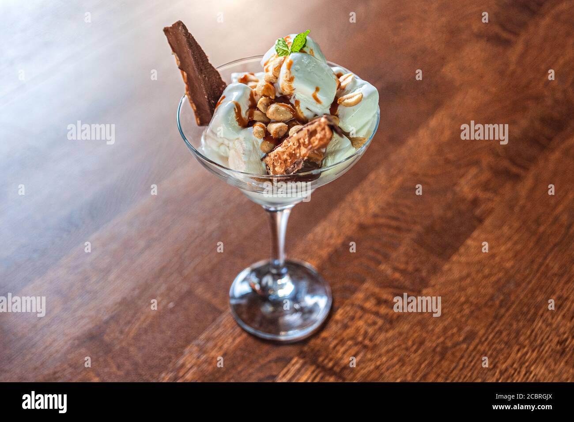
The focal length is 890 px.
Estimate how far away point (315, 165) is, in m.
0.457
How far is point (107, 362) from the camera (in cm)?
51.6
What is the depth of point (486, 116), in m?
0.647
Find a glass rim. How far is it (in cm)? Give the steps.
Position in the image: (258, 175)
Edges: (178, 125), (362, 151)
Apparent size = sqrt((362 - 178)**2 + (151 - 125)**2) = 186 px
True size ~ 9.6 cm
Distance from the camera = focal length * true size / apparent size = 890 * 9.6 / 186 = 45.9 cm
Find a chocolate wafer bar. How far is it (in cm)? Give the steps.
Position in the image: (195, 72)
Edges: (176, 22), (210, 119)
Apparent size = sqrt((210 - 176)**2 + (119 - 22)**2) = 103 px
True size ~ 5.6 cm
Distance from the camera = focal length * true size / apparent size = 890 * 5.6 / 103 = 48.4 cm
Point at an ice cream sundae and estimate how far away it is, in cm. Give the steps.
Position in the image: (277, 107)
Edges: (186, 88), (373, 126)
Apparent size = sqrt((373 - 186)**2 + (126 - 88)**2) = 191 px
True size ~ 10.0 cm
Distance from the camera = focal length * true size / apparent size = 890 * 10.0 / 191 = 46.6 cm
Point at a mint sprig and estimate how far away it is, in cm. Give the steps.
Position in the image: (294, 44)
Edges: (275, 51), (310, 32)
Apparent size = sqrt((310 - 275)**2 + (51 - 32)**2) = 40 px
True size ~ 2.1 cm
Distance from the camera = focal length * true size / apparent size = 890 * 2.1 / 40 = 46.7 cm
